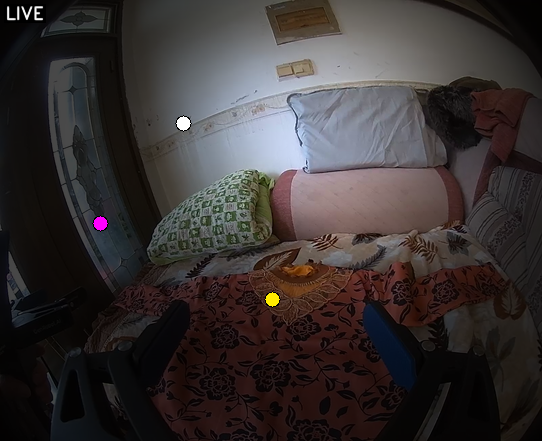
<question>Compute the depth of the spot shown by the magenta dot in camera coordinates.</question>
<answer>852mm</answer>
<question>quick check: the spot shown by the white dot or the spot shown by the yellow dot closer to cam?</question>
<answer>the spot shown by the yellow dot</answer>
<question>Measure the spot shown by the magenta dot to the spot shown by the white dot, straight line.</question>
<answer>749mm</answer>
